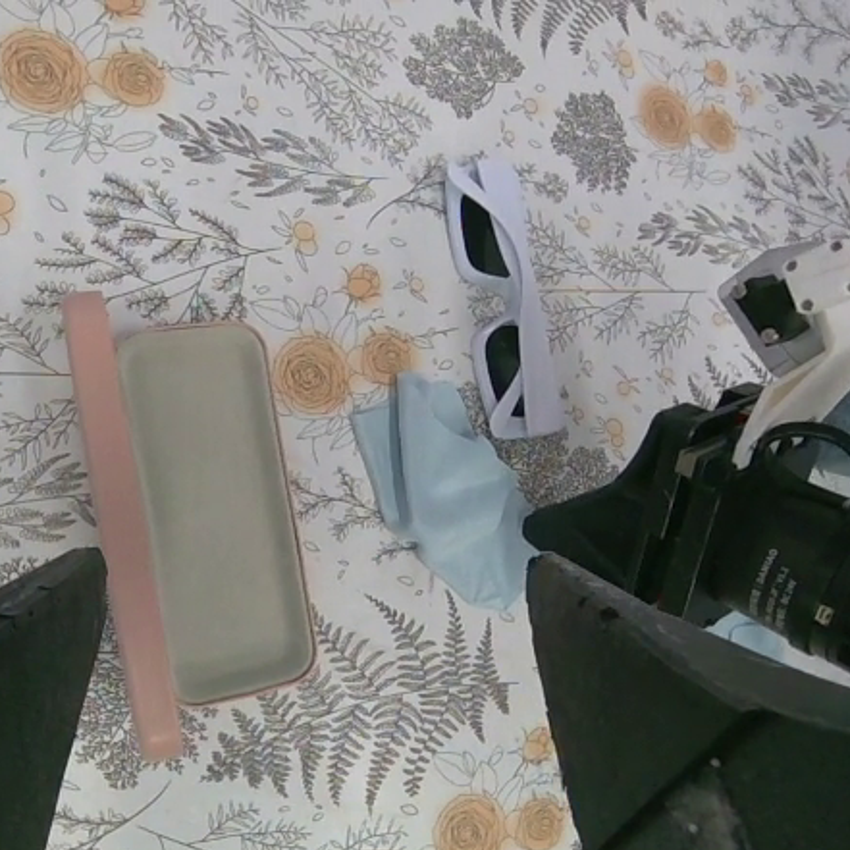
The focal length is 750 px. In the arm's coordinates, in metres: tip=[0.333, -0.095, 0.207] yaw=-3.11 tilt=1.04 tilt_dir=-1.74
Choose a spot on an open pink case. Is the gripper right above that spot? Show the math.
Open pink case: pixel (199, 509)
Going straight down, the gripper lands at: (165, 569)
Offset right in the image ≈ 0.014 m
Offset up in the image ≈ 0.028 m
Image right, in the arm's axes = (cos(yaw), sin(yaw)) = (cos(-3.11), sin(-3.11)) = (-1.000, -0.032)
Image up, in the arm's axes = (-sin(yaw), cos(yaw)) = (0.032, -1.000)
Move = offset right * image right + offset up * image up = 0.014 * (-1.000, -0.032) + 0.028 * (0.032, -1.000) = (-0.013, -0.028) m
Goal = tip + move = (0.333, -0.095) + (-0.013, -0.028) = (0.320, -0.123) m
Length of the move = sqrt((-0.013)^2 + (-0.028)^2) = 0.031 m
Lined up (within 0.02 m)? 0.031 >= 0.02, so no
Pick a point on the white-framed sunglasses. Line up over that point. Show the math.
White-framed sunglasses: pixel (502, 290)
Going straight down, the gripper lands at: (165, 569)
Offset right in the image ≈ 0.170 m
Offset up in the image ≈ 0.152 m
Image right, in the arm's axes = (cos(yaw), sin(yaw)) = (cos(-3.11), sin(-3.11)) = (-1.000, -0.032)
Image up, in the arm's axes = (-sin(yaw), cos(yaw)) = (0.032, -1.000)
Move = offset right * image right + offset up * image up = 0.170 * (-1.000, -0.032) + 0.152 * (0.032, -1.000) = (-0.165, -0.157) m
Goal = tip + move = (0.333, -0.095) + (-0.165, -0.157) = (0.168, -0.252) m
Length of the move = sqrt((-0.165)^2 + (-0.157)^2) = 0.228 m
Lined up before moving (within 0.02 m)? 0.228 >= 0.02, so no
